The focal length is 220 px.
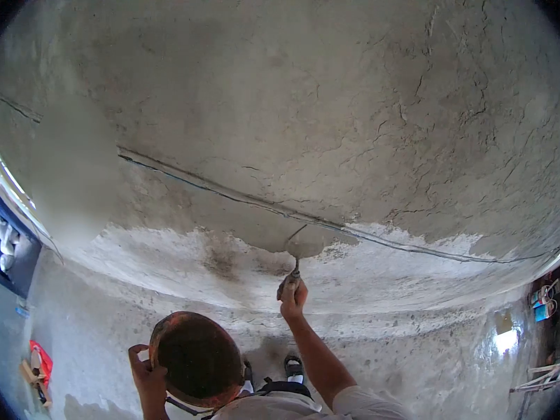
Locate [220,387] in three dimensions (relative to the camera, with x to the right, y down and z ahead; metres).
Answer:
(-0.155, 0.467, 0.409)

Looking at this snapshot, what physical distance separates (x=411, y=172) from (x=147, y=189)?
501 mm

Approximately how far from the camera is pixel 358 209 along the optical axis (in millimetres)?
386

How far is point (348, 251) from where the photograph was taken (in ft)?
1.69

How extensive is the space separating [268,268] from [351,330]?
1038 millimetres

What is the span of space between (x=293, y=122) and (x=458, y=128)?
0.24 meters

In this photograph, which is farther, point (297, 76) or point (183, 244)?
point (183, 244)

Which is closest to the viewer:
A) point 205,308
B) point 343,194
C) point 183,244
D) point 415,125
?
point 415,125

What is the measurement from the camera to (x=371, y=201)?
366 millimetres

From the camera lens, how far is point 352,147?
282mm

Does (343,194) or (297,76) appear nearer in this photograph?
(297,76)

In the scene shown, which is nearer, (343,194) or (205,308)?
(343,194)

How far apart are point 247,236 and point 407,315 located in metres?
1.45

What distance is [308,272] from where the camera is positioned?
648 millimetres

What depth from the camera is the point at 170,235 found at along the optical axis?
543 mm

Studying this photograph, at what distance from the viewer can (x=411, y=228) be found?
416 millimetres

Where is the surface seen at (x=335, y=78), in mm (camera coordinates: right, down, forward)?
(63, -150, 207)

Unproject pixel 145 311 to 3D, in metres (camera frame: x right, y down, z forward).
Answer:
(-0.987, 0.739, 1.227)

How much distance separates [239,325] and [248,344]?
160 mm

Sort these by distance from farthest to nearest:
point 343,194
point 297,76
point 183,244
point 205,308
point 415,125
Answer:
point 205,308, point 183,244, point 343,194, point 415,125, point 297,76

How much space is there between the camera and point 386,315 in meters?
1.27

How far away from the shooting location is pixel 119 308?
45.56 inches

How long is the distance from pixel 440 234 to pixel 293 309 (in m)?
0.42
